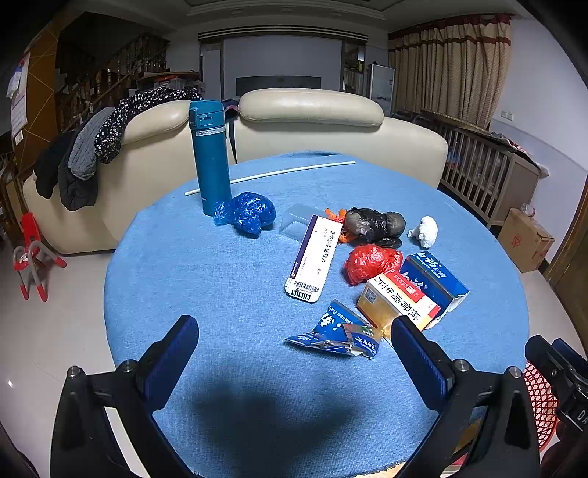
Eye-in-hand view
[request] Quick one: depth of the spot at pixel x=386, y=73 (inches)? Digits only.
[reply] 118
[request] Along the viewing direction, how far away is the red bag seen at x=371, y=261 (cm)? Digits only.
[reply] 27
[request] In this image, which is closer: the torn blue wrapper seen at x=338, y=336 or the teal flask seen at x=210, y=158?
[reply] torn blue wrapper
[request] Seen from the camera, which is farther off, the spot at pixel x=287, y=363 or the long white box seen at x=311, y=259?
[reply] long white box seen at x=311, y=259
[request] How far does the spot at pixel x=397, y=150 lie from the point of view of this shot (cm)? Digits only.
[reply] 73
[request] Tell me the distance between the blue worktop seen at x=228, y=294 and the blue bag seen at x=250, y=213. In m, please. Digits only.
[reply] 0.13
